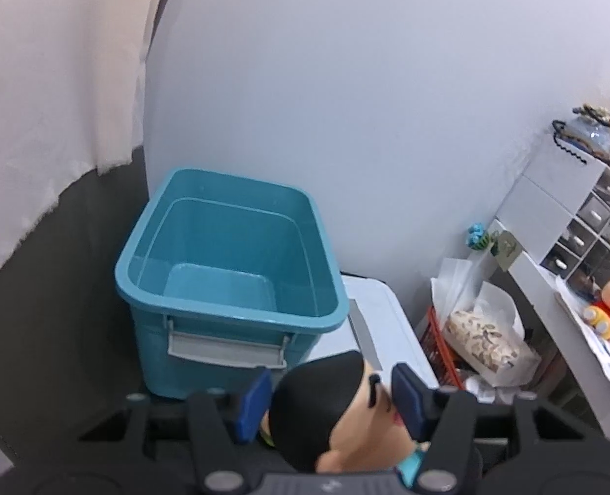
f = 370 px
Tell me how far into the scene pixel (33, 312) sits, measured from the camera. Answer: 7.5in
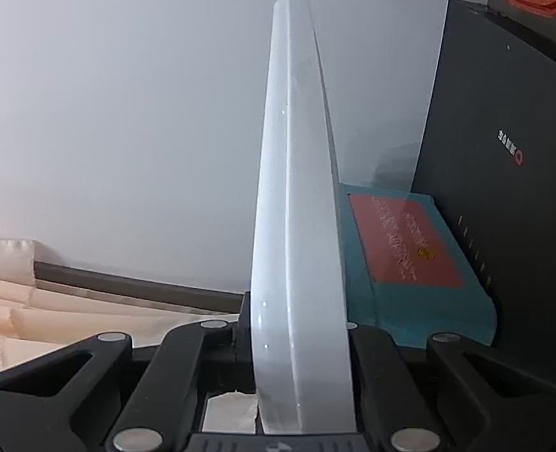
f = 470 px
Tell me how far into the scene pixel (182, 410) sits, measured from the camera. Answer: 2.6in
